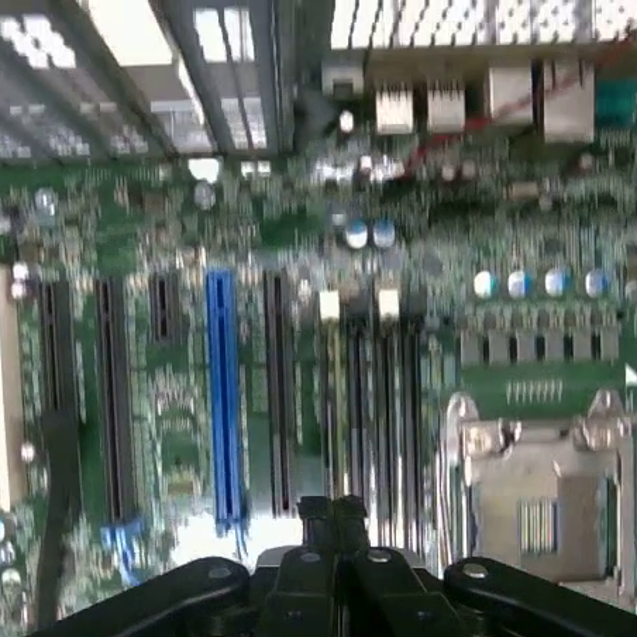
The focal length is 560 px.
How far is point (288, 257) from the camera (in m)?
0.207
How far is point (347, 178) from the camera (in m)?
0.206
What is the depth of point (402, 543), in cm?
20.9
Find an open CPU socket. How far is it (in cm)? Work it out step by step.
Location: (544, 513)
Edge pixels: (438, 500), (634, 500)
Span in the image = 634 - 438 = 196 px
Physical span ≈ 7.6 cm
Depth = focal length * physical span / span in the image = 560 * 7.6 / 196 = 21.7 cm
